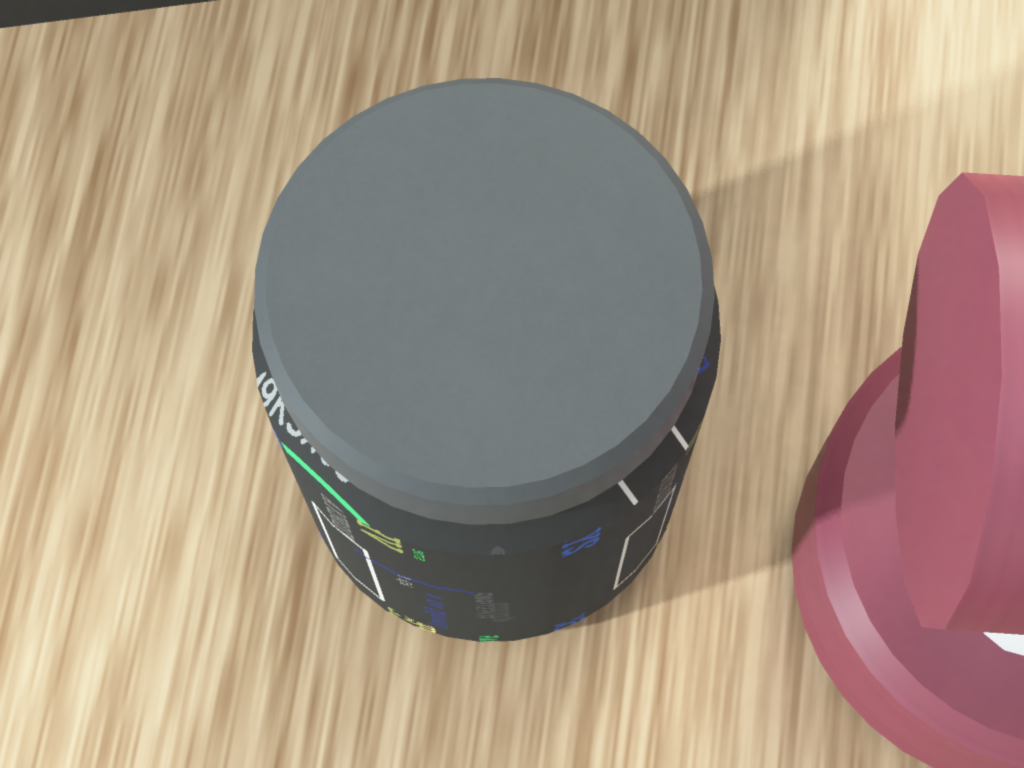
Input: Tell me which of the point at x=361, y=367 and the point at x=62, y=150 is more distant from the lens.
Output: The point at x=62, y=150.
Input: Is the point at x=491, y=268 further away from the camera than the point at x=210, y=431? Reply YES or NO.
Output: NO.
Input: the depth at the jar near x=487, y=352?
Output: Roughly 9.7 inches.
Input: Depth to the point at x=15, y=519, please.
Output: Roughly 13.4 inches.
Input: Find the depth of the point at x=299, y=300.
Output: Roughly 9.8 inches.
